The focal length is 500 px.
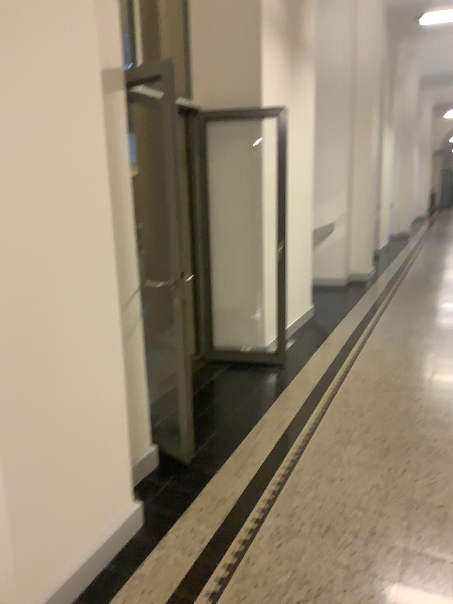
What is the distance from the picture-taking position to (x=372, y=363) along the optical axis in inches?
173

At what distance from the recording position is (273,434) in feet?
10.4

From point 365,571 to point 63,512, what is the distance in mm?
1213

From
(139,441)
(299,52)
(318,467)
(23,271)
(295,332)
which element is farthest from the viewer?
(295,332)

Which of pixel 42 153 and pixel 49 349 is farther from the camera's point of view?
pixel 49 349

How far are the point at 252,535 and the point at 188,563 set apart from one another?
0.33 meters

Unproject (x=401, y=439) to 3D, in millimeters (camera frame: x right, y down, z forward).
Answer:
(1090, 891, 3109)

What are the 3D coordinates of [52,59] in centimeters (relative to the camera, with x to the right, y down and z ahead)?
(-58, -79, 167)

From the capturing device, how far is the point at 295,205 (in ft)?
14.9

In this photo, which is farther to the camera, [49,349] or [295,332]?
[295,332]

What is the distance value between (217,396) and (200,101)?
238 centimetres

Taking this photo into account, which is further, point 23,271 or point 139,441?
point 139,441

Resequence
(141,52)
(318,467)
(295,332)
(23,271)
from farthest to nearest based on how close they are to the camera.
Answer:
(295,332) > (141,52) > (318,467) > (23,271)

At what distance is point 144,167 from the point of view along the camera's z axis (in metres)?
2.86

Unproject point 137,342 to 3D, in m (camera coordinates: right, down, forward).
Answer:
(-0.44, 0.23, 2.48)

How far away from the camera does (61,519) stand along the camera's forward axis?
1882 mm

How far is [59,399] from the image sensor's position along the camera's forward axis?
5.99ft

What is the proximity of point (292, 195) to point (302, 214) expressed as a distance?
0.32 m

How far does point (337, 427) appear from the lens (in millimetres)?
3305

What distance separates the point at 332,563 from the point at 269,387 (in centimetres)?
189

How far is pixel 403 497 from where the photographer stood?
253 cm

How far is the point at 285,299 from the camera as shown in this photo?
4.53 m

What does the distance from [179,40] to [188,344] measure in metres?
2.68
